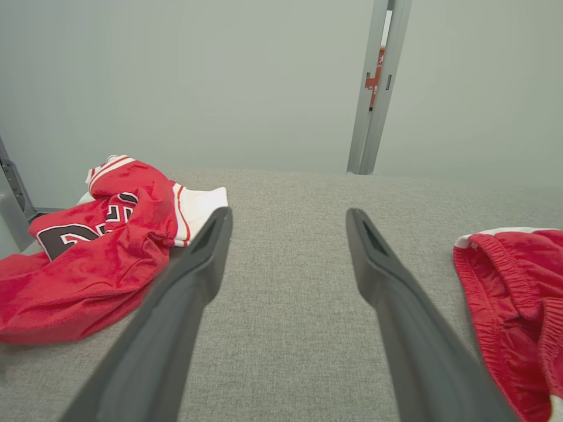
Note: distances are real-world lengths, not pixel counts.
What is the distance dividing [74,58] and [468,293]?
0.87m

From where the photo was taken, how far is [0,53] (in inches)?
24.84

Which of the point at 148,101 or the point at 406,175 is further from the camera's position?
the point at 406,175

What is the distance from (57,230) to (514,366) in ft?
1.25

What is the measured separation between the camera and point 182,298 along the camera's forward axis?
0.07 m

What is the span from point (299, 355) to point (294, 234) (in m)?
0.14

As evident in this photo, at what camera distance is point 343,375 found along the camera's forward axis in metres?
0.20

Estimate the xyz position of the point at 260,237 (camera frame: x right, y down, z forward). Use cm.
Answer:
(-2.3, 2.8, 31.4)

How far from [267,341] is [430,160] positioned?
738 millimetres

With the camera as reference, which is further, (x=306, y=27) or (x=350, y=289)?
(x=306, y=27)

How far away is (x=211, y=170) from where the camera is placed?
1.539 ft

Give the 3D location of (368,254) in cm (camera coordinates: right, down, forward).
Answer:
(2.5, 1.2, 8.2)

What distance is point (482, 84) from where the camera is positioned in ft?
2.21

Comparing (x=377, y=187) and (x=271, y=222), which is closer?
(x=271, y=222)

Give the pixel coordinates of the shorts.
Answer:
(550, 293)

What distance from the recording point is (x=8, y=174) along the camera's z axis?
782mm

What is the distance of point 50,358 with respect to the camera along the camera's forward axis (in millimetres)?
200

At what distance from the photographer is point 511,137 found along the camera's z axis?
0.74 m
